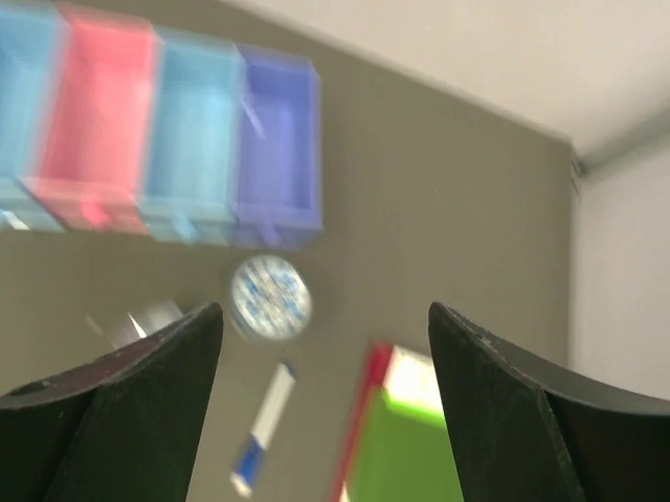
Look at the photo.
Sideways move to line up with the light blue tray at (201, 128), please.
[A] left: 13.5 centimetres
[B] right: 13.5 centimetres
[A] left: 13.5 centimetres
how far is the purple-blue tray at (280, 149) away from the gripper tips
[A] 22.5 centimetres
[B] 33.5 centimetres
[C] 50.0 centimetres
[D] 74.5 centimetres
[B] 33.5 centimetres
How far back from the lens is the light blue tray at (201, 128)?
[A] 42.7 centimetres
[B] 26.9 centimetres
[A] 42.7 centimetres
